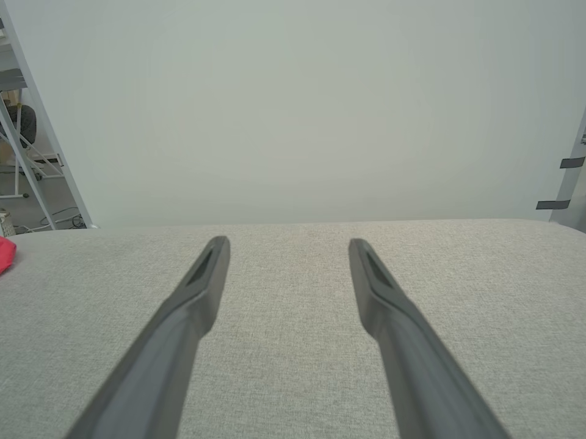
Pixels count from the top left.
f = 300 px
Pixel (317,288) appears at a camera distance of 13.1 inches.
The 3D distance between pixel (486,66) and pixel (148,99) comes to 27.0 inches.
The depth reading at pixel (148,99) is 25.9 inches.
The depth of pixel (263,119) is 25.4 inches.
